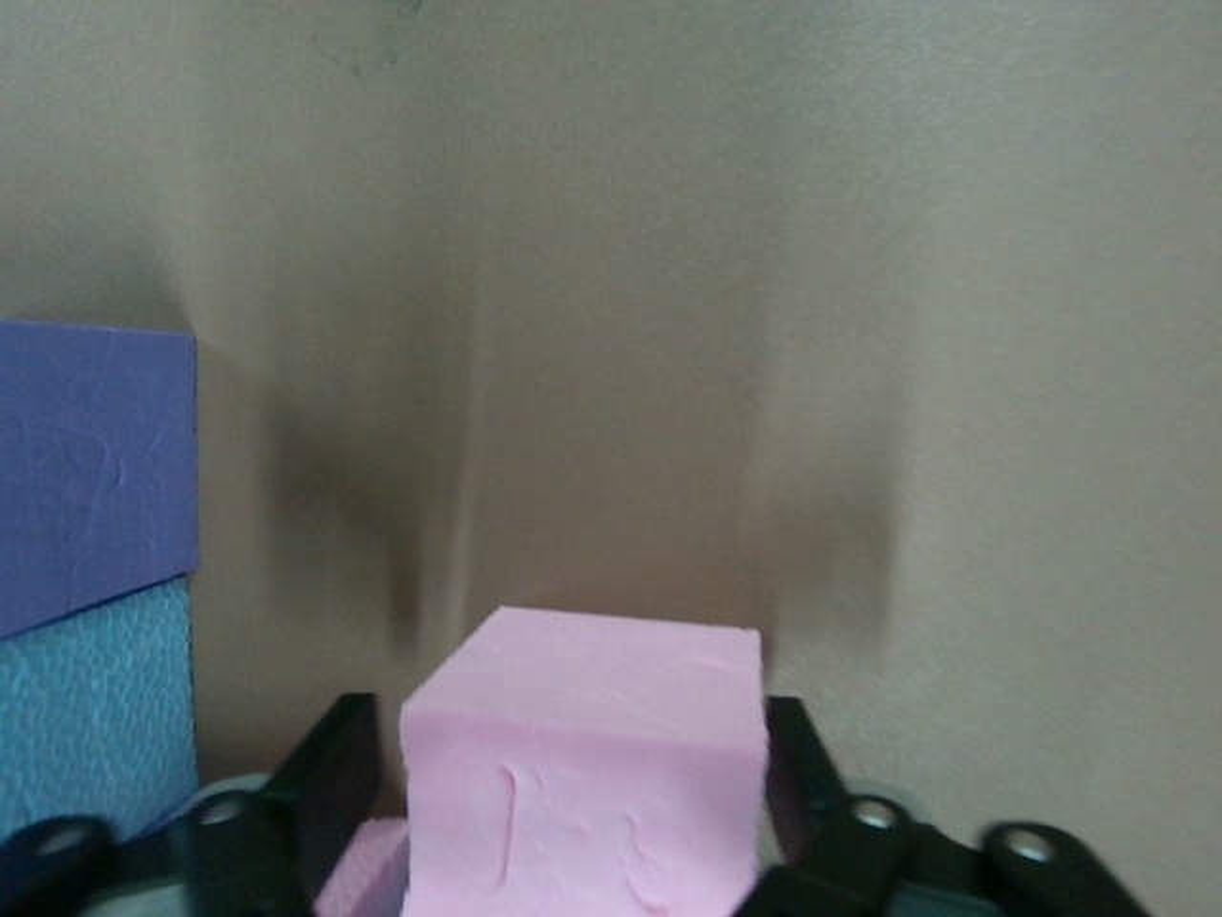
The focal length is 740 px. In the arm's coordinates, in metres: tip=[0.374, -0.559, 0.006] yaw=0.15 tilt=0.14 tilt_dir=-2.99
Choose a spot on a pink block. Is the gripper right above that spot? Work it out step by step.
Pink block: at (587, 765)
Spot straight below the gripper: (570, 746)
Error right in the image: about 0.013 m
Error up in the image: about 0.018 m, ignoring height (the point only appears below the landing spot because of the viewpoint)
Image right, in the arm's axes = (cos(yaw), sin(yaw)) = (cos(0.15), sin(0.15)) = (0.989, 0.149)
Image up, in the arm's axes = (-sin(yaw), cos(yaw)) = (-0.149, 0.989)
Move = error right * image right + error up * image up = 0.013 * (0.989, 0.149) + 0.018 * (-0.149, 0.989) = (0.010, 0.020) m
Target = tip + move = (0.374, -0.559) + (0.010, 0.020) = (0.384, -0.539) m
Length of the move = sqrt(0.010^2 + 0.020^2) = 0.022 m
Lined up (within 0.02 m)? 0.022 >= 0.02, so no
